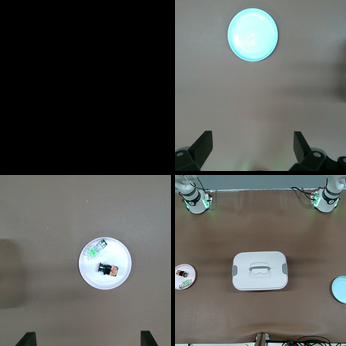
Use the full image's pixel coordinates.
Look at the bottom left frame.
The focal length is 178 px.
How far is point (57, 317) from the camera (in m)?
0.67
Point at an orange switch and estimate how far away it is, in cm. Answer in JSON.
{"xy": [108, 269], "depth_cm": 62.1}
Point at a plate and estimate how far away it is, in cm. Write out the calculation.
Position in the image: (118, 258)
Opposite edges: (86, 282), (123, 245)
Span in the image = sqrt((123 - 86)^2 + (282 - 245)^2) = 52 px
Physical span ≈ 18.7 cm
Distance = focal length * physical span / span in the image = 178 * 18.7 / 52 = 64.0 cm
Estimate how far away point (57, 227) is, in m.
0.63
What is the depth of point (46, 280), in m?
0.66
